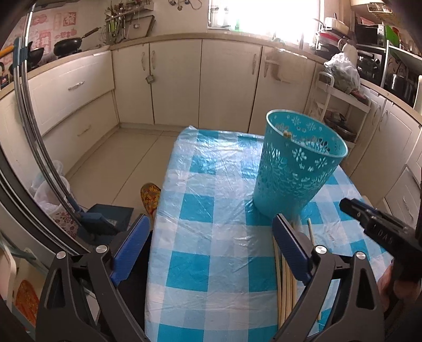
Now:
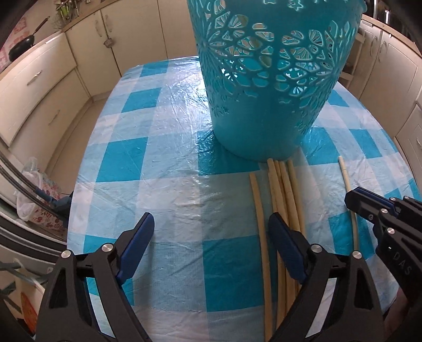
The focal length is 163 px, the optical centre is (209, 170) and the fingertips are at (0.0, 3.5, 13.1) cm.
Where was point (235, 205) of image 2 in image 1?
[264, 242]
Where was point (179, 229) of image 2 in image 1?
[236, 250]
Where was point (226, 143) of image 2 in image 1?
[260, 208]
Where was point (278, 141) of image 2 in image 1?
[288, 213]
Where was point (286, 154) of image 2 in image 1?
[291, 218]
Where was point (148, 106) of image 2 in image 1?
[210, 173]
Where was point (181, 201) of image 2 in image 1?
[237, 237]
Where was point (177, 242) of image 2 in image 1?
[235, 257]
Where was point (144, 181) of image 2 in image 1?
[215, 224]
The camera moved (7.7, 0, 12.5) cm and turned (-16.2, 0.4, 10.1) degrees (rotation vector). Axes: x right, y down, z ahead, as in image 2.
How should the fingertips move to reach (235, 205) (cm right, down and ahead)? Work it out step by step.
Same point in image 1: (264, 242)
Lens distortion: too large to triangulate
Depth by eye ~ 12.7 cm
Right of the camera = (x - centre x) * depth / focal length = (235 - 209) * 12.7 / 163 = 2.0 cm
Down from the camera = (y - centre y) * depth / focal length = (205 - 170) * 12.7 / 163 = 2.7 cm
From the fingertips = (right, down, depth) - fingertips = (2.0, 2.7, 12.7) - (0.0, 3.5, 13.1) = (2.0, -0.8, -0.4) cm
Between the fingers? maybe
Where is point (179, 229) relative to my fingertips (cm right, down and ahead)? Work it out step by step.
Same point in image 1: (236, 250)
Lens distortion: too large to triangulate
Depth by eye ~ 11.8 cm
Right of the camera ~ -2.3 cm
Down from the camera ~ 4.5 cm
From the fingertips = (right, down, depth) - fingertips = (-2.3, 4.5, 11.8) - (0.0, 3.5, 13.1) = (-2.3, 1.0, -1.3) cm
Between the fingers? maybe
